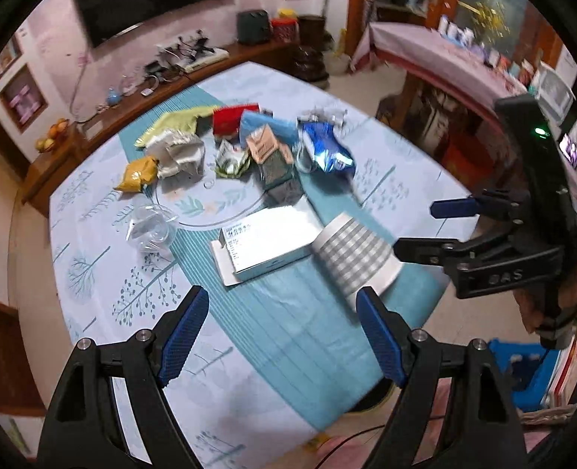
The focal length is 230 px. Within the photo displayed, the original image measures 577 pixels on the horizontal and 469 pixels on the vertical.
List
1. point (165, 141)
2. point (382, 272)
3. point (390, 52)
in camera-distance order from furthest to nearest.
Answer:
point (390, 52) > point (165, 141) > point (382, 272)

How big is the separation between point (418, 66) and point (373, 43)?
0.774 feet

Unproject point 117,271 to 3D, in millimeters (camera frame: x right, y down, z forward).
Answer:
(-240, 55, 255)

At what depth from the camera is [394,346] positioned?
72 mm

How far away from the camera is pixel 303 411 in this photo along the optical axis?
7.48 inches

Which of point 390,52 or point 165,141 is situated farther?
point 390,52

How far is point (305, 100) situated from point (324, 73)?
58.73 inches

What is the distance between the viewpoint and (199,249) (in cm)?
27.1

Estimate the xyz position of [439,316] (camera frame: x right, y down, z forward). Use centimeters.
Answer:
(67.9, 37.6, 82.4)

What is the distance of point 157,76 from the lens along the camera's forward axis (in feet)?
3.496

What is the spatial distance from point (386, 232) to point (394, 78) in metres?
2.372

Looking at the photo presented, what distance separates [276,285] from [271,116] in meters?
0.255

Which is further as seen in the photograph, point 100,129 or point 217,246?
point 100,129

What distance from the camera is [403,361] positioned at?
0.215 feet

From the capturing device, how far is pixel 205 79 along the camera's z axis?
45.87 inches

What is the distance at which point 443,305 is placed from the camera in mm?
845

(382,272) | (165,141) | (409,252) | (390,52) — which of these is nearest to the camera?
(409,252)

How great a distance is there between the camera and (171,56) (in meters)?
1.113

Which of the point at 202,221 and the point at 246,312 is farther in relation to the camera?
the point at 202,221

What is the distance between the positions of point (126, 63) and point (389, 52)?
1617mm

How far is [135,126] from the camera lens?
39.8cm

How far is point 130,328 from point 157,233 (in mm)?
130

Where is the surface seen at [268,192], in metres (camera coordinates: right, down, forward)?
(-0.022, -0.047, 0.252)
